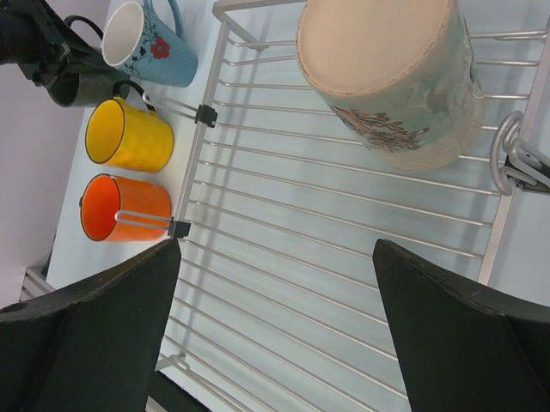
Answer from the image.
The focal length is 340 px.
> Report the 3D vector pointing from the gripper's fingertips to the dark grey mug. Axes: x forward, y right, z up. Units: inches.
(11.9, -10.2, 7.0)
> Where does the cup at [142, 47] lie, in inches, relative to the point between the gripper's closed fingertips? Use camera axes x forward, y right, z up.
(9.6, -6.3, 8.1)
